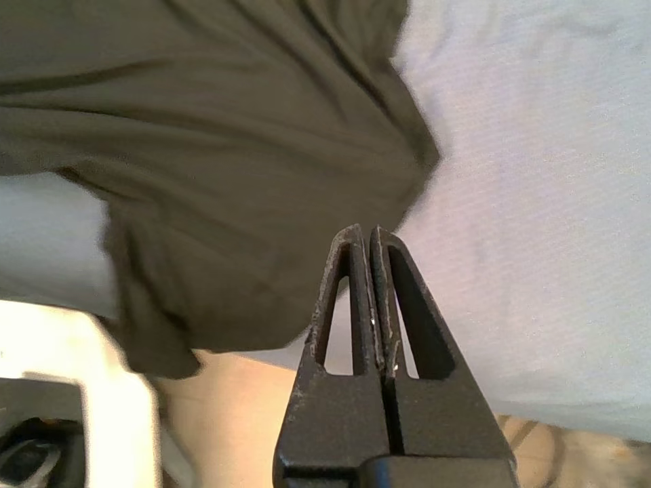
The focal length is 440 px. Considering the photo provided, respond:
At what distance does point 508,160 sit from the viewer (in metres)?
0.413

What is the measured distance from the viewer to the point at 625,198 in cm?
42.2

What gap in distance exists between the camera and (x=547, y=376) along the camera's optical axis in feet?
1.294

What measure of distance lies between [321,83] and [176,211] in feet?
0.513

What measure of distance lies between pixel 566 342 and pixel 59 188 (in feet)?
1.458

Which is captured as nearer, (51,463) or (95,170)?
(95,170)

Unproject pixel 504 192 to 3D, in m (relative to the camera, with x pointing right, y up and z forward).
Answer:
(0.166, 0.048, 0.404)

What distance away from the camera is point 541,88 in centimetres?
43.2

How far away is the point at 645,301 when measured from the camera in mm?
409

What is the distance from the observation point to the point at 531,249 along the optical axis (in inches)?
15.65

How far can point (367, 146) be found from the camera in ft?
1.189

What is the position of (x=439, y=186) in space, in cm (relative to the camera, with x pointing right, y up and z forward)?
(10.2, 5.1, 39.1)

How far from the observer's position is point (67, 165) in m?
0.315

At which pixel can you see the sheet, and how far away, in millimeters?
(584, 203), 416 millimeters

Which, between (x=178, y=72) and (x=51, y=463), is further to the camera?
(x=51, y=463)

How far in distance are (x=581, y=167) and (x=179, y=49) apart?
1.249ft

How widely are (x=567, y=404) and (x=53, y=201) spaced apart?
0.474 m
